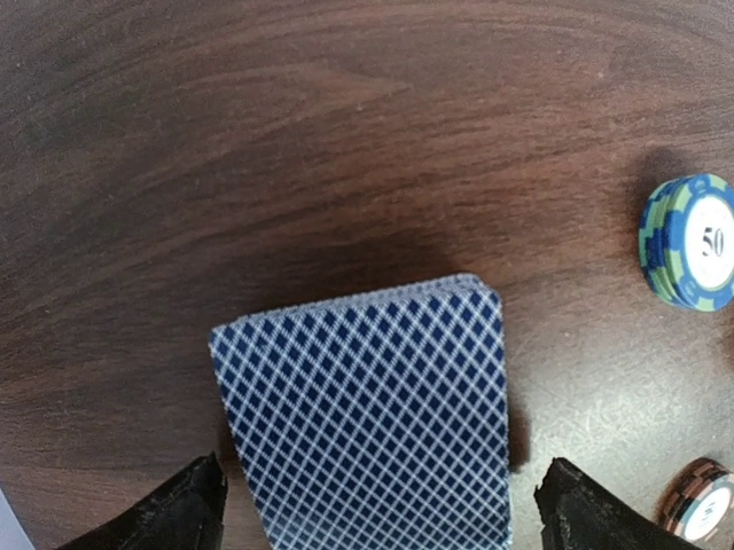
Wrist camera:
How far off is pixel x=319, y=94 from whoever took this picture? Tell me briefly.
The image puts pixel x=319, y=94 at a depth of 0.088 metres.
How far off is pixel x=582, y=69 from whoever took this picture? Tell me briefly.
The image puts pixel x=582, y=69 at a depth of 0.089 metres.
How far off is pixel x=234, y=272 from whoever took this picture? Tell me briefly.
The image puts pixel x=234, y=272 at a depth of 0.093 metres.
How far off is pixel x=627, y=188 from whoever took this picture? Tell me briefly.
The image puts pixel x=627, y=188 at a depth of 0.093 metres.
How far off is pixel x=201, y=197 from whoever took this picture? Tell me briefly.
The image puts pixel x=201, y=197 at a depth of 0.090 metres.
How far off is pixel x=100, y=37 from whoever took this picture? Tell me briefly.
The image puts pixel x=100, y=37 at a depth of 0.083 metres.
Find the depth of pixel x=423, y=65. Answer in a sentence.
From the viewpoint of this photo, pixel x=423, y=65 is 0.088 metres away.
